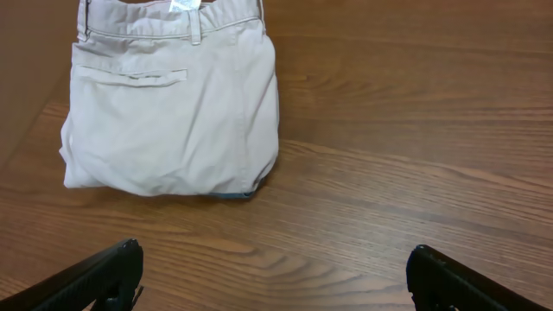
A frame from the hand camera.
In the pointing direction, the distance still to close between the jaws and the beige trousers located at (173,103) is 10 inches.
Seen from the wrist camera, the beige trousers located at (173,103) is offset from the fingertips by 5 inches left.
